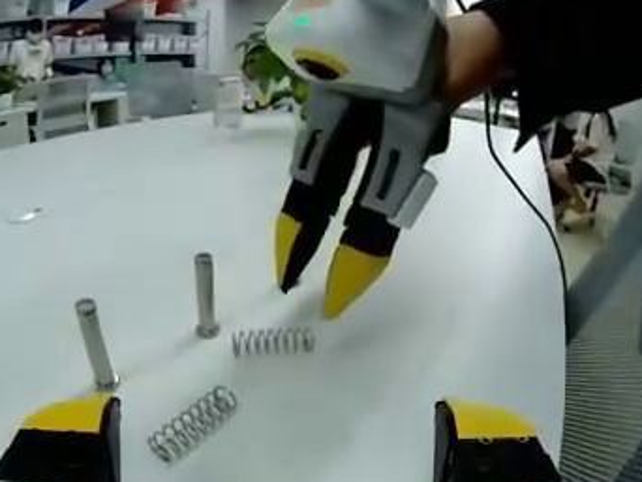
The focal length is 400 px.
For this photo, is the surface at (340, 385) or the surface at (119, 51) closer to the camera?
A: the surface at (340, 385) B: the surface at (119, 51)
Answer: A: the surface at (340, 385)
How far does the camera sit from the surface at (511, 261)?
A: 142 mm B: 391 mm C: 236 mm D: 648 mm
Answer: B: 391 mm
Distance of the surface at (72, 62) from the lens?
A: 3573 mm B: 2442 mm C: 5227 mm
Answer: A: 3573 mm
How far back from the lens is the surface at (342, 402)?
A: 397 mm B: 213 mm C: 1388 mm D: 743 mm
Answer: B: 213 mm
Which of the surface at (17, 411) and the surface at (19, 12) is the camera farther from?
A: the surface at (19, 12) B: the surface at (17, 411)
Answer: A: the surface at (19, 12)
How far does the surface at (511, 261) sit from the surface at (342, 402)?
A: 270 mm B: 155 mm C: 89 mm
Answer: A: 270 mm
